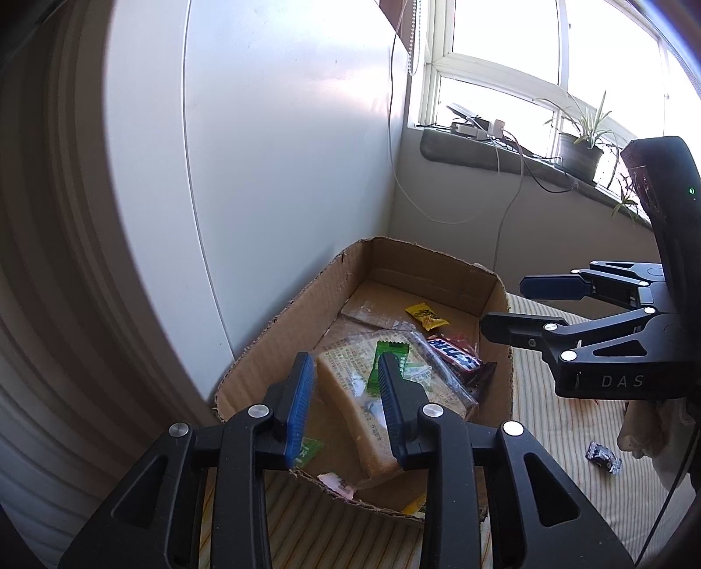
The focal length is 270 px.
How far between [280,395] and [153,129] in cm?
10.5

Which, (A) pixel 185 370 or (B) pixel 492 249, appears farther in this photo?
(B) pixel 492 249

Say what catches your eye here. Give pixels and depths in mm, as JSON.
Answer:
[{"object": "biscuit pack", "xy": [351, 394], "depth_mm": 170}]

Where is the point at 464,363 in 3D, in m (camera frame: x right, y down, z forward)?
(0.096, 0.059, 0.198)

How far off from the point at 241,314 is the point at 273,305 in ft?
0.145

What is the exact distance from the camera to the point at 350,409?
0.536 feet

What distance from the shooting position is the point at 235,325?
0.533 feet

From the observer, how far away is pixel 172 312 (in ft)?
0.328

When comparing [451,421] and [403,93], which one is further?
[403,93]

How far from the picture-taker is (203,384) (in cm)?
12.8

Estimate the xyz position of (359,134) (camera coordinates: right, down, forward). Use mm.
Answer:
(18, -195, 296)

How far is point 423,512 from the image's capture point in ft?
0.358

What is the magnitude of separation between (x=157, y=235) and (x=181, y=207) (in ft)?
0.055

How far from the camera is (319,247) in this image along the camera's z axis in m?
0.273

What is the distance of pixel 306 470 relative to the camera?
15.4 cm

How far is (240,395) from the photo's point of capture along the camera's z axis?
0.516 feet

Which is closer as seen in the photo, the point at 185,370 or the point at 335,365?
the point at 185,370

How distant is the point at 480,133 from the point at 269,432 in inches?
30.61
